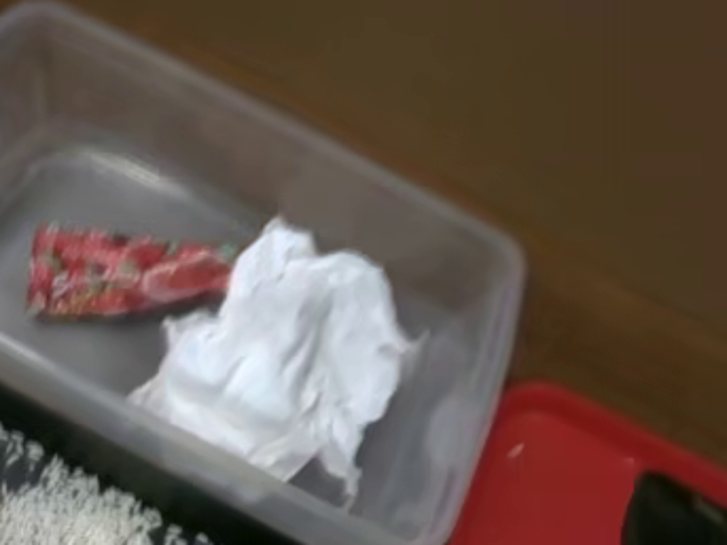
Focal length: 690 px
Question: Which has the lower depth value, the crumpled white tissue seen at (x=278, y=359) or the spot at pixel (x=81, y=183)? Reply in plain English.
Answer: Between the crumpled white tissue seen at (x=278, y=359) and the spot at pixel (x=81, y=183), the one closer to the camera is the crumpled white tissue seen at (x=278, y=359).

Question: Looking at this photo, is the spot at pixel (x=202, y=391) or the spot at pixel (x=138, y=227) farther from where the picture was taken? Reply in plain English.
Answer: Of the spot at pixel (x=202, y=391) and the spot at pixel (x=138, y=227), the camera is farther from the spot at pixel (x=138, y=227).

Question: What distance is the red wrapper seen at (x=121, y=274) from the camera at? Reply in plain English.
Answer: The camera depth at the red wrapper seen at (x=121, y=274) is 40.0 centimetres.

